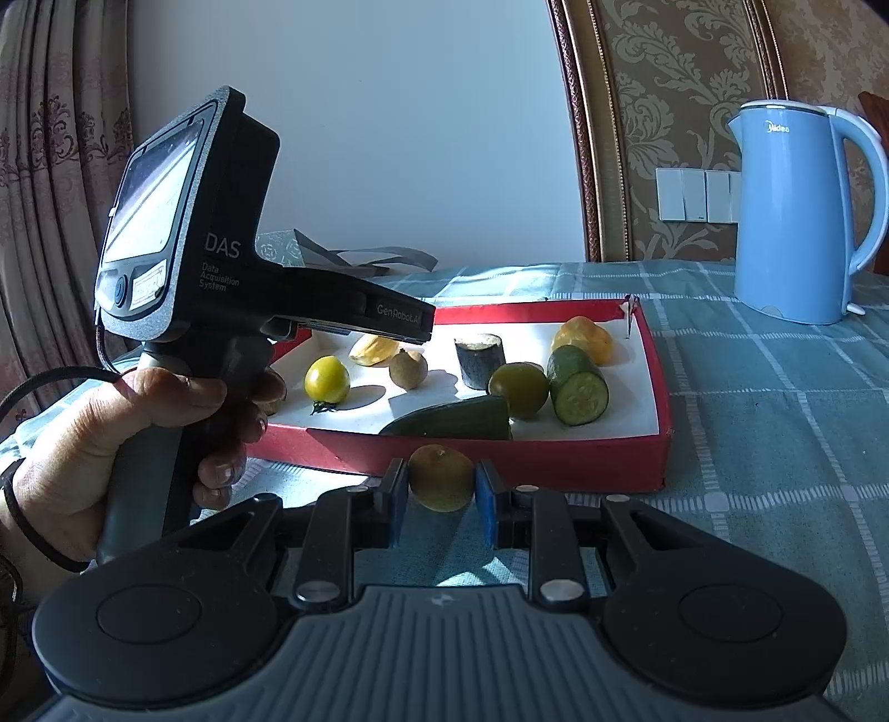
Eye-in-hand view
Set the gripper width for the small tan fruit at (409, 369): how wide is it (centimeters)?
Probably around 2.9 cm.
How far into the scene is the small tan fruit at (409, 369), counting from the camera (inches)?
11.9 in.
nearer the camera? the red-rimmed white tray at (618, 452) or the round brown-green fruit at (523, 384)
It looks like the red-rimmed white tray is nearer.
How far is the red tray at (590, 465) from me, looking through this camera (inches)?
7.0 in, roughly.
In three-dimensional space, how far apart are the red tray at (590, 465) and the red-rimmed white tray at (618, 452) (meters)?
I'd say 0.015 m.
